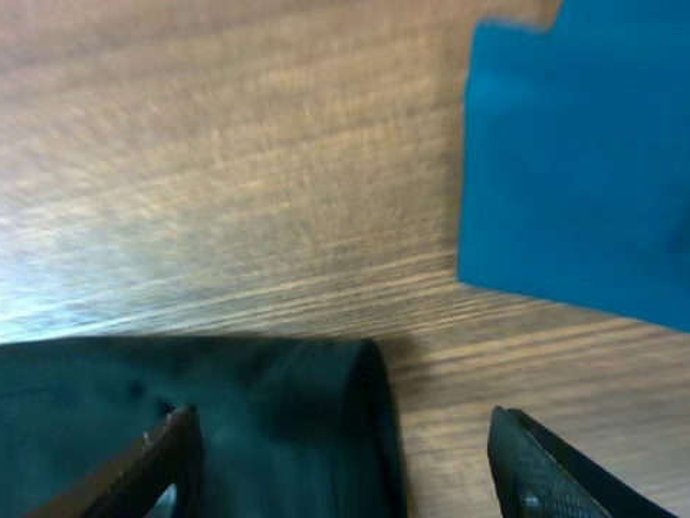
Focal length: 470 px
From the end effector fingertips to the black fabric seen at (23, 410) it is 0.11 m.
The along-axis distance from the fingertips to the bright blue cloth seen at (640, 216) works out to 0.05 m.
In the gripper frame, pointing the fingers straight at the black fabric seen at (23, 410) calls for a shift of 0.10 m to the left and 0.03 m down.
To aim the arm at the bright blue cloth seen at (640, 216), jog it 0.08 m to the right and 0.03 m up.
